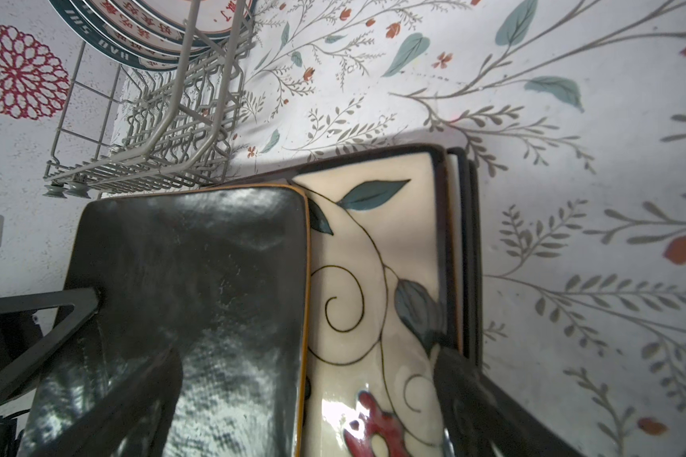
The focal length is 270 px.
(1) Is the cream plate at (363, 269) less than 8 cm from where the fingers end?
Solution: Yes
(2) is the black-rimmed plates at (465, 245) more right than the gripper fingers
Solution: Yes
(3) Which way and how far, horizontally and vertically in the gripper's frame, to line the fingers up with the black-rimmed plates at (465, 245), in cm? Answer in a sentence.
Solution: Aligning the claw with the black-rimmed plates at (465, 245) in gripper coordinates takes 6.6 cm right and 2.6 cm up.
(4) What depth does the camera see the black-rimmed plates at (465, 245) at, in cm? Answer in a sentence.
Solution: The z-distance from the camera to the black-rimmed plates at (465, 245) is 11.1 cm.
